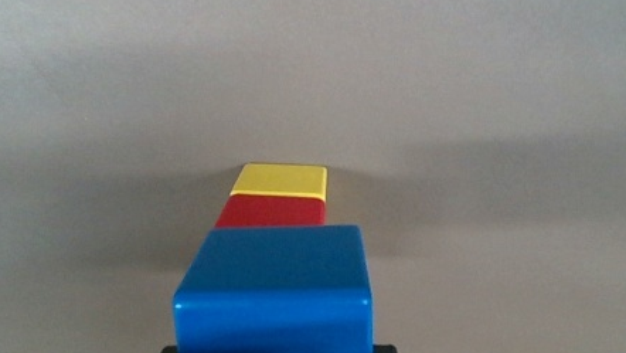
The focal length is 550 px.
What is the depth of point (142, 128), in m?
0.32
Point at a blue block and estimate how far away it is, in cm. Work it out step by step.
Pixel: (272, 302)
Opposite edges: (177, 343), (371, 338)
Size in the image = √((371 − 177)² + (343 − 338)²) = 194 px
Physical size ≈ 4.9 cm
Depth = focal length × physical size ÷ size in the image = 550 × 4.9 ÷ 194 = 13.9 cm
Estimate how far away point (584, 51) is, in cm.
29.9
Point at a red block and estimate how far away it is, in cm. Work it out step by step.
Pixel: (247, 210)
Opposite edges: (222, 211), (324, 208)
Size in the image = √((324 − 222)² + (211 − 208)²) = 102 px
Physical size ≈ 4.9 cm
Depth = focal length × physical size ÷ size in the image = 550 × 4.9 ÷ 102 = 26.4 cm
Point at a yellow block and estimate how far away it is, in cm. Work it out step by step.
Pixel: (259, 179)
Opposite edges: (237, 178), (327, 183)
Size in the image = √((327 − 237)² + (183 − 178)²) = 90 px
Physical size ≈ 4.9 cm
Depth = focal length × physical size ÷ size in the image = 550 × 4.9 ÷ 90 = 29.9 cm
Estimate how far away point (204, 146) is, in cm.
32.5
